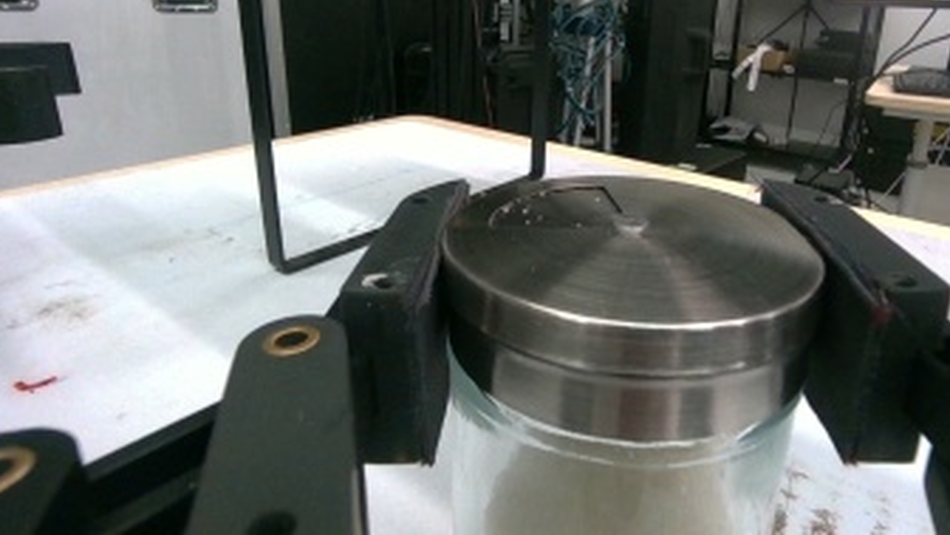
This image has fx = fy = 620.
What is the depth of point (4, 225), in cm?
32.5
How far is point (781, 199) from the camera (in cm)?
10.2
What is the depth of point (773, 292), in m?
0.073
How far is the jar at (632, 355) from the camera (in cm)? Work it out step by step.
True span ≈ 4.4 cm
Opposite edges: (453, 355), (804, 355)
Span in pixels = 804 − 453 = 351 px
Distance = focal length × true span / span in pixels = 620 × 4.4 / 351 = 7.8 cm
